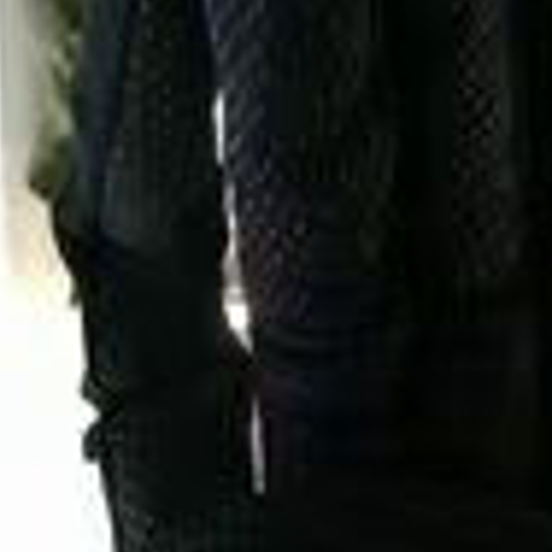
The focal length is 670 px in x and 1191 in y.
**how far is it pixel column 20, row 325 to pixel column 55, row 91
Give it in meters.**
0.57

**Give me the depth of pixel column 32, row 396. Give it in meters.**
3.09

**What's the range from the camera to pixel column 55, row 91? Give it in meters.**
3.04

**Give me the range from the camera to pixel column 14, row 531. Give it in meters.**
3.08

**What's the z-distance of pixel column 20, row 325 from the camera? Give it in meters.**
3.00

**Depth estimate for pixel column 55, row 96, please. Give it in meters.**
3.04

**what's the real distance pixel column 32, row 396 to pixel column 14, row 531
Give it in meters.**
0.32

